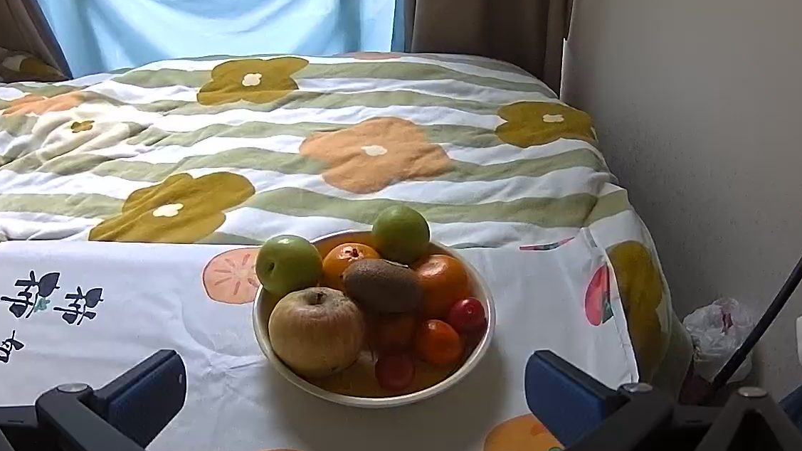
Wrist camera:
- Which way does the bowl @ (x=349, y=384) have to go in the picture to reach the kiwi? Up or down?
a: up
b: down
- a: up
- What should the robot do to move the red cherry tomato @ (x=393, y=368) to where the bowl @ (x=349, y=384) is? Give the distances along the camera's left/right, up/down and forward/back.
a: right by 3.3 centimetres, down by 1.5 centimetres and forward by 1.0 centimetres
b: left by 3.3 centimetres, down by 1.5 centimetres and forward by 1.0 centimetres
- b: left by 3.3 centimetres, down by 1.5 centimetres and forward by 1.0 centimetres
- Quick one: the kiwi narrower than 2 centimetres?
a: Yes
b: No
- b: No
